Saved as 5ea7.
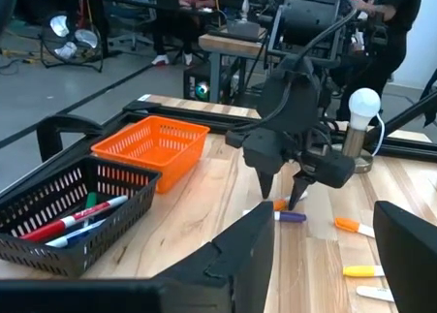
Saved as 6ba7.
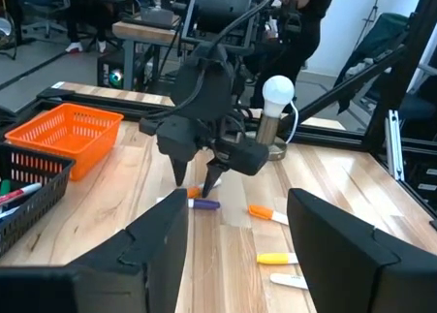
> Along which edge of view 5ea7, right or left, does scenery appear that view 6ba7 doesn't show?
left
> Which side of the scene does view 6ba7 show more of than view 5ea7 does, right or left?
right
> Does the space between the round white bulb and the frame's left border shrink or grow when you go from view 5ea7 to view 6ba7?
shrink
